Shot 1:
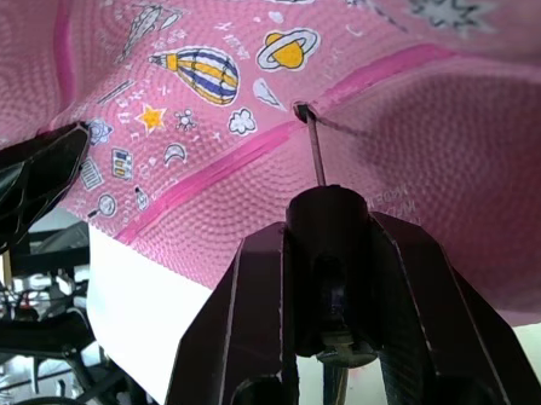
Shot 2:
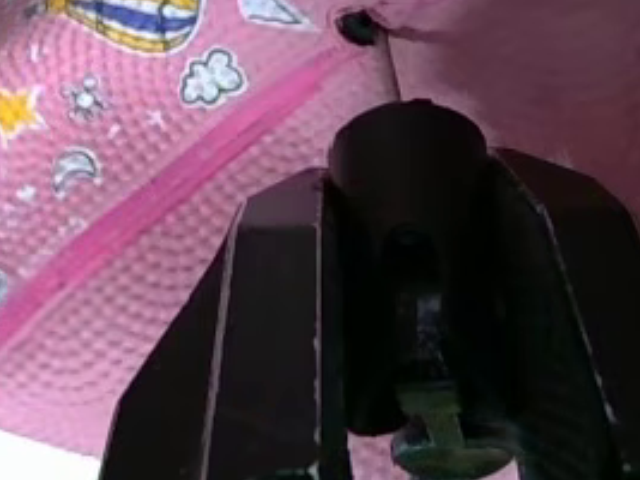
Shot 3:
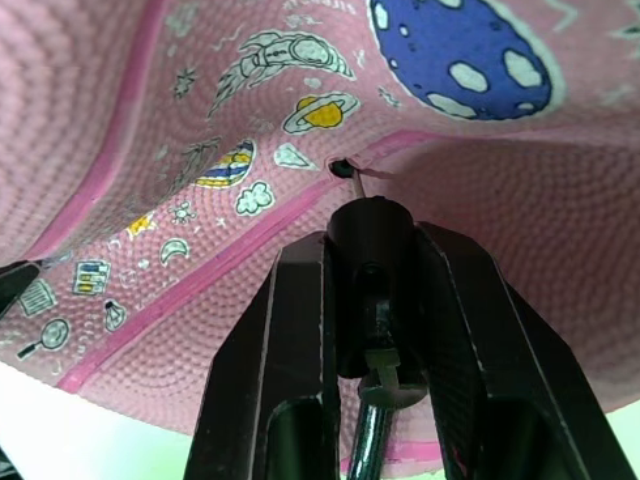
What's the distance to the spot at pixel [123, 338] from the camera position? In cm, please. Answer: ~13.0 centimeters
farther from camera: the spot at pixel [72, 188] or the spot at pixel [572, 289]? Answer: the spot at pixel [572, 289]
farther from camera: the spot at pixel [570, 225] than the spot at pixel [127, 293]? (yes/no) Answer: no
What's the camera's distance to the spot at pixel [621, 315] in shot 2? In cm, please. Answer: ~6.9 centimeters
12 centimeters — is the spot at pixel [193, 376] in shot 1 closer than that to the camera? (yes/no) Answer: yes
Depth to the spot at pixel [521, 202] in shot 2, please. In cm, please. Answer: ~8.2 centimeters
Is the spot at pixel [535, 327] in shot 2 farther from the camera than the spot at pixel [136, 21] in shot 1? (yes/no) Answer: no
